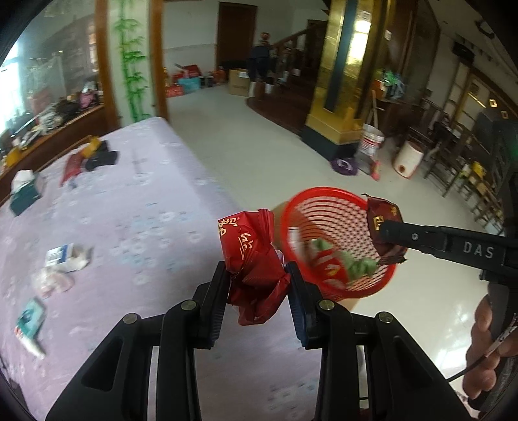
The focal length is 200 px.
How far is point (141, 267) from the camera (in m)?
0.252
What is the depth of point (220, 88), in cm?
339.6
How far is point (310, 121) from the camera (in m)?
1.849
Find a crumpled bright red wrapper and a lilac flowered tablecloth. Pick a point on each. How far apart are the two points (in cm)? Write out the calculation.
Crumpled bright red wrapper: pixel (251, 255), depth ≈ 11.8 cm
Lilac flowered tablecloth: pixel (129, 210), depth ≈ 31.8 cm
Gap across the image ≈ 23.9 cm
Depth gap = 31.8 - 11.8 = 20.0 cm
Distance = √(gap across the image² + depth gap²) = √(23.9² + 20.0²) = 31.2 cm
